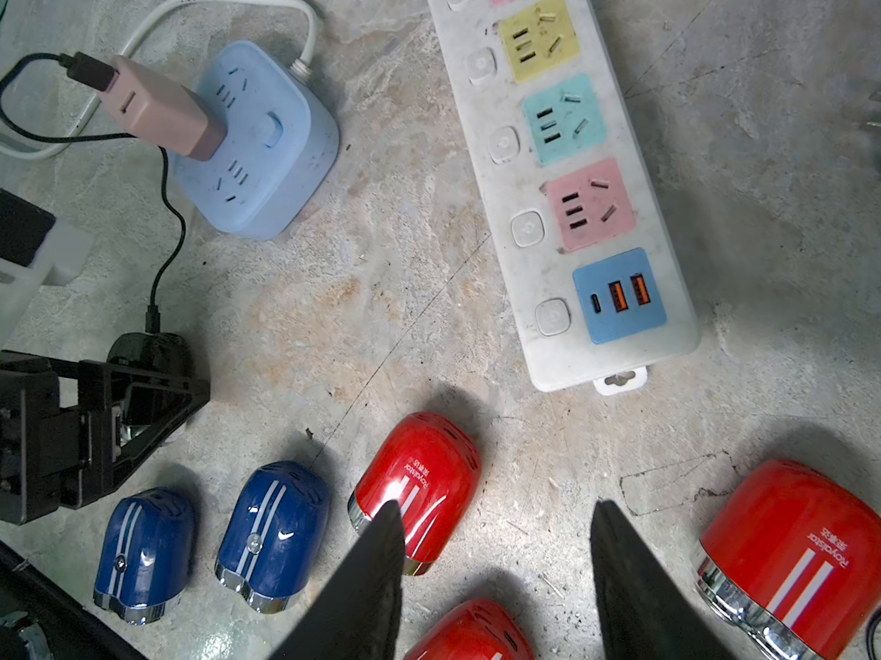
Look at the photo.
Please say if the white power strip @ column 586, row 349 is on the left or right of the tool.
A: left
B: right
B: right
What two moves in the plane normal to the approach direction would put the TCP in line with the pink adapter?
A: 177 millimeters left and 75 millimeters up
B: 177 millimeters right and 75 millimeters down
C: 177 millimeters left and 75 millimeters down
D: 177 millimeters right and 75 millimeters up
A: 177 millimeters left and 75 millimeters up
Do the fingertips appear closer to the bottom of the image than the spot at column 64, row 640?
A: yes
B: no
B: no
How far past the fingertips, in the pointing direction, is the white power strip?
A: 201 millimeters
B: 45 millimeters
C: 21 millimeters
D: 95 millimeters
D: 95 millimeters
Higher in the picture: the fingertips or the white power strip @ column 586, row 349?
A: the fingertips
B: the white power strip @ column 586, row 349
B: the white power strip @ column 586, row 349
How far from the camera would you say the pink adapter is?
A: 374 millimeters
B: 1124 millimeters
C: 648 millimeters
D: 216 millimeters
D: 216 millimeters
